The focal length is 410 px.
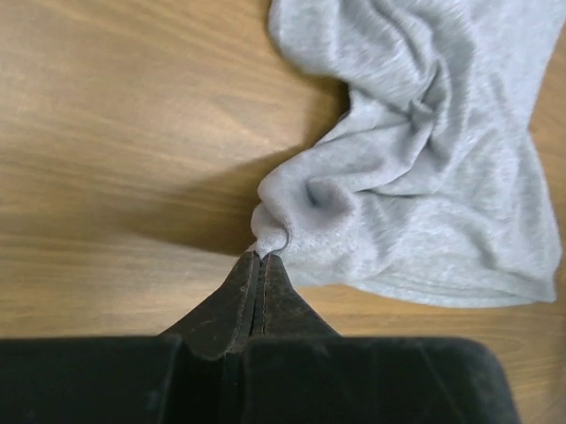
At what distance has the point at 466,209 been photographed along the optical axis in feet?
1.038

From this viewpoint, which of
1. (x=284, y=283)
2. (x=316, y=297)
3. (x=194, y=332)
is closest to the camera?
(x=194, y=332)

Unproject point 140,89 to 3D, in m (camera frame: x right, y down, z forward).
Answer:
(-0.066, -0.057, 0.190)

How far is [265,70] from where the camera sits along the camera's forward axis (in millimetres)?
223

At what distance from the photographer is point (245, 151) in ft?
0.734

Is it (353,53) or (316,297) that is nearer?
(353,53)

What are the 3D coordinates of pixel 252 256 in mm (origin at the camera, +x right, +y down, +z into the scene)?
(-10, 15, 136)

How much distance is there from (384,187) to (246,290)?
18.1cm

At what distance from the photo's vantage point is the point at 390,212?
0.272m

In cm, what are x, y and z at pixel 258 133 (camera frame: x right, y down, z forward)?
(-1.4, -4.3, 22.6)

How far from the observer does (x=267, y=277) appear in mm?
114

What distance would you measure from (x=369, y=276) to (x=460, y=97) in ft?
0.442

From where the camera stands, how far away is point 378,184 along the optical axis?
0.854 ft

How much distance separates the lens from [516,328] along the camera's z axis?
41.7cm

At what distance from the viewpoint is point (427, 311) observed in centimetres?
33.2

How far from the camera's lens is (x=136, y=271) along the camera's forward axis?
0.201 metres

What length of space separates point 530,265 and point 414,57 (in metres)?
0.240

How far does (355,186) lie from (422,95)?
0.082 meters

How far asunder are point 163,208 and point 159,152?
0.090 feet

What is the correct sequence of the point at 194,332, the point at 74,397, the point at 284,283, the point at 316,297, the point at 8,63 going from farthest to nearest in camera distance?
the point at 316,297, the point at 8,63, the point at 284,283, the point at 194,332, the point at 74,397

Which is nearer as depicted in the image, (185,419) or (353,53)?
(185,419)

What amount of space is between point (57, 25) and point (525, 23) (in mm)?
352

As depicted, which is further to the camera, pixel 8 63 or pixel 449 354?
pixel 8 63
